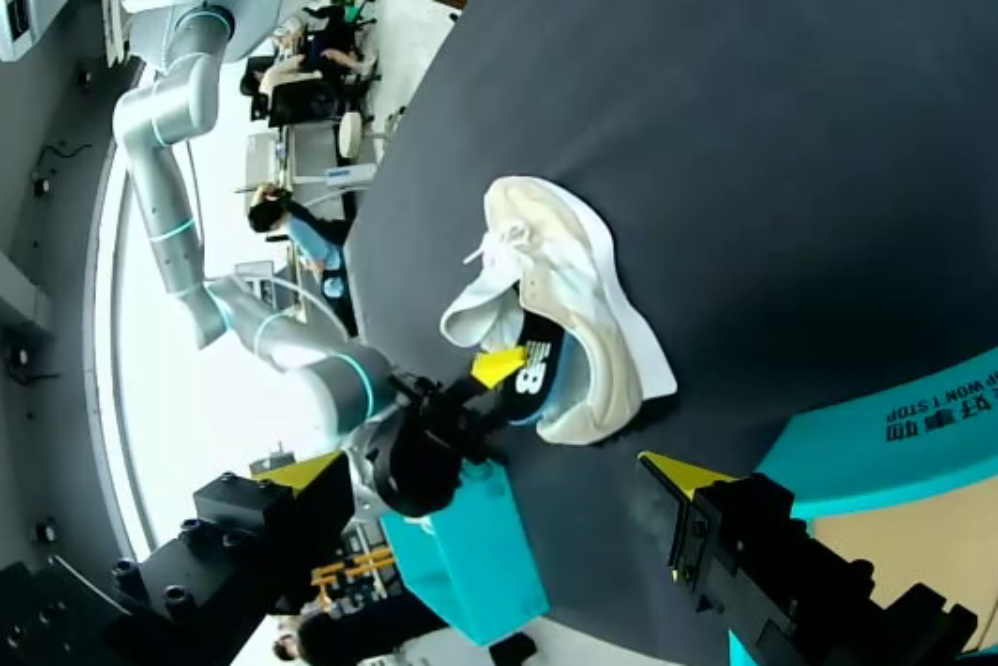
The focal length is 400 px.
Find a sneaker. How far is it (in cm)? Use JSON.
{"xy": [544, 248], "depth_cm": 33.3}
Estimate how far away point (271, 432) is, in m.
2.69
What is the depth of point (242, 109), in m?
3.33
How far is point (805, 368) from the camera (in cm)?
21.9
